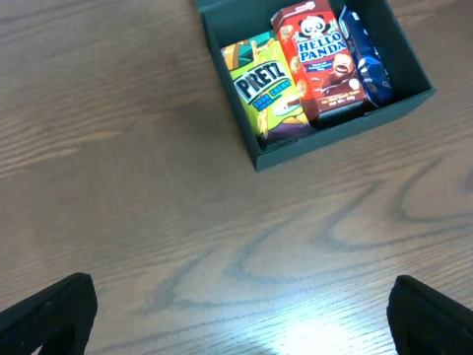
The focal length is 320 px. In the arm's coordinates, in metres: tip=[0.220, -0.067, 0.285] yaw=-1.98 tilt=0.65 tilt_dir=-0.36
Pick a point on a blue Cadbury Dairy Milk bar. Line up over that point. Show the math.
Blue Cadbury Dairy Milk bar: pixel (372, 73)
Where the gripper would land: (247, 254)
Error right in the image ~ 0.149 m
Error up in the image ~ 0.213 m
Image right, in the arm's axes = (cos(yaw), sin(yaw)) = (cos(-1.98), sin(-1.98)) = (-0.398, -0.917)
Image up, in the arm's axes = (-sin(yaw), cos(yaw)) = (0.917, -0.398)
Move = error right * image right + error up * image up = 0.149 * (-0.398, -0.917) + 0.213 * (0.917, -0.398) = (0.136, -0.221) m
Goal = tip + move = (0.220, -0.067) + (0.136, -0.221) = (0.356, -0.288) m
Length of the move = sqrt(0.136**2 + (-0.221)**2) = 0.259 m
Lined up already (within 0.02 m)? 0.259 >= 0.02, so no
